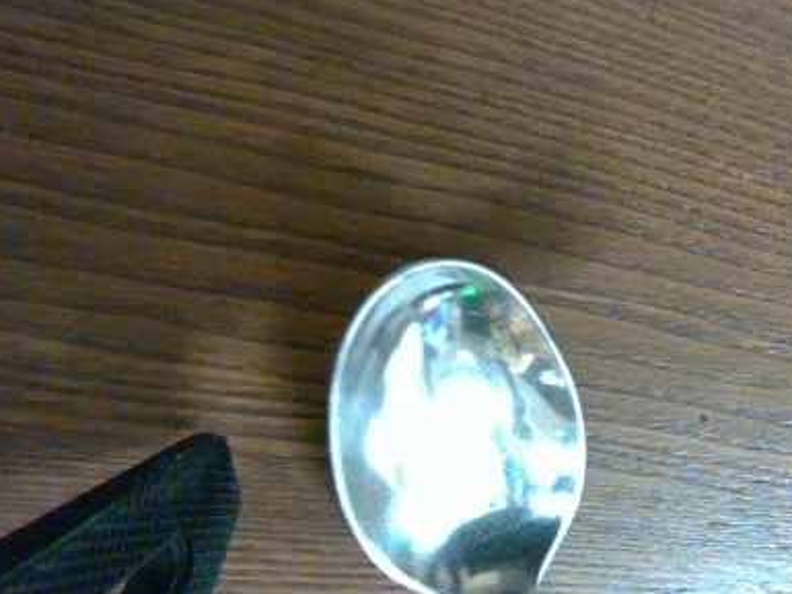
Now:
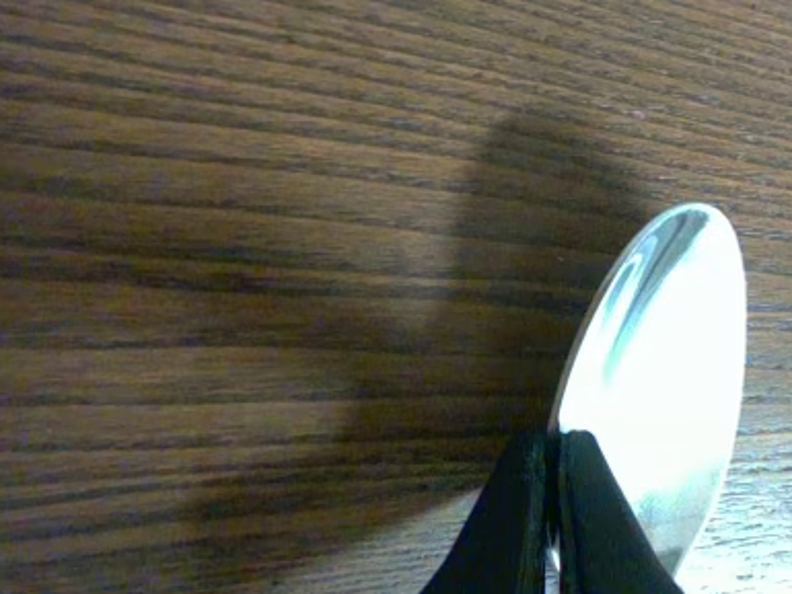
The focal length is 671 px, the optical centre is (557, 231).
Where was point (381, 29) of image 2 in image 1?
[550, 98]
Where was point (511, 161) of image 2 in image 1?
[638, 206]
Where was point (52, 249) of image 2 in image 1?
[312, 241]
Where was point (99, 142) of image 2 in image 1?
[350, 169]
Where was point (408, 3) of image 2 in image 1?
[572, 78]
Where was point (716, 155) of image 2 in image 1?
out of view
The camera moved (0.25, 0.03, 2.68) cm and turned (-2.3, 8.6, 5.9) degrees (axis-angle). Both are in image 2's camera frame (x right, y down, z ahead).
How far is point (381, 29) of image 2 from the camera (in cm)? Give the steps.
Match in image 1: (550, 98)
Lens distortion: small
With the camera's turn undone = (550, 98) rotated by (2.3, -8.6, -5.9) degrees = (433, 74)
Parallax in x = 433 - 381 = 52 px
Pixels from centre = 433 - 557 = -124 px
Depth = (focal length * move right - pixels from centre * move ahead) / parallax = (671 * 0.25 - (-124) * 2.68) / 52 = (167.75 - (-332.32)) / 52 = 500.07 / 52 = 9.6 cm
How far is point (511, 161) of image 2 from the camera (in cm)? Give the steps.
Match in image 1: (638, 206)
Lens distortion: small
With the camera's turn undone = (638, 206) rotated by (2.3, -8.6, -5.9) degrees = (533, 176)
Parallax in x = 533 - 511 = 22 px
Pixels from centre = 533 - 557 = -24 px
Depth = (focal length * move right - pixels from centre * move ahead) / parallax = (671 * 0.25 - (-24) * 2.68) / 22 = (167.75 - (-64.32)) / 22 = 232.07 / 22 = 10.5 cm
